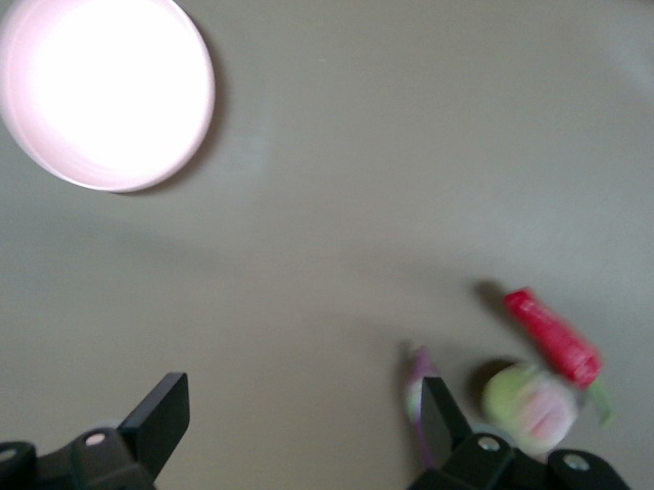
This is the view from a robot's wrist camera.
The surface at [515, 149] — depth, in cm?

39.7

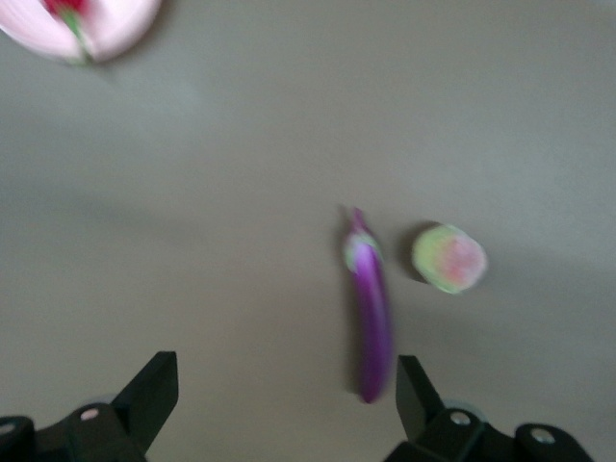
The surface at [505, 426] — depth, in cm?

50.8

